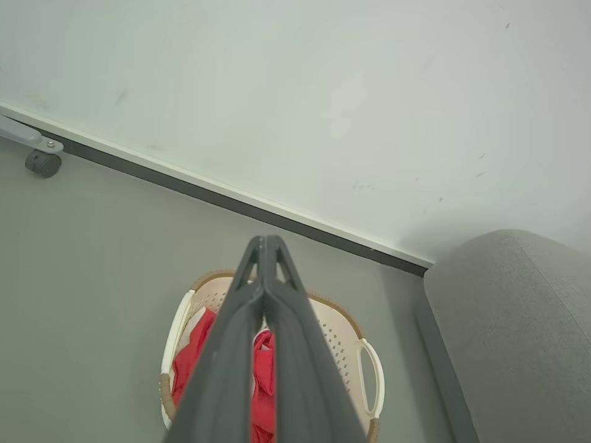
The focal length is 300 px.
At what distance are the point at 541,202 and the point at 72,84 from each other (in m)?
1.108

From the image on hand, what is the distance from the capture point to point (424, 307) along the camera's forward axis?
2.451 ft

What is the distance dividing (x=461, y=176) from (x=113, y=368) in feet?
2.633

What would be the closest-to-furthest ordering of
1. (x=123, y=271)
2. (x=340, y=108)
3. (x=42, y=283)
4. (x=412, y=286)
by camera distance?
(x=42, y=283) → (x=123, y=271) → (x=340, y=108) → (x=412, y=286)

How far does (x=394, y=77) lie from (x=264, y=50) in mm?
249

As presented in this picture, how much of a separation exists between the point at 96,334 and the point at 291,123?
53.6 centimetres

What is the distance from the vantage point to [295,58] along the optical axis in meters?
0.564

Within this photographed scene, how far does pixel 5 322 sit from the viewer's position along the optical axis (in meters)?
0.384

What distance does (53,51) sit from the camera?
52.6cm

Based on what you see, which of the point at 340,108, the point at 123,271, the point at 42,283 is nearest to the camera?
the point at 42,283

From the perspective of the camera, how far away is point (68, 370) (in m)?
0.386

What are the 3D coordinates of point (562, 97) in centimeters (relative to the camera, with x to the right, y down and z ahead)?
(52.0, -24.2, 62.4)

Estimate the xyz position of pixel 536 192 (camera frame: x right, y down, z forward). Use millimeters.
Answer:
(576, -68, 765)

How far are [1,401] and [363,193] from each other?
2.496 feet

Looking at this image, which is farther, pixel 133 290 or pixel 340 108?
pixel 340 108

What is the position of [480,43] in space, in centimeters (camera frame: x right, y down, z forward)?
(32.5, -31.4, 56.1)

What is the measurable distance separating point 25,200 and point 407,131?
79.2 centimetres

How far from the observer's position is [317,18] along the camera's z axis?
1.723ft

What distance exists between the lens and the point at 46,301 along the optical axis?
430 mm

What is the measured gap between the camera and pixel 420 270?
926 millimetres

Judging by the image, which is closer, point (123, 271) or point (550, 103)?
point (123, 271)

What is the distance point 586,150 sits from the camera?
697mm

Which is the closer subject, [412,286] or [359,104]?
[359,104]
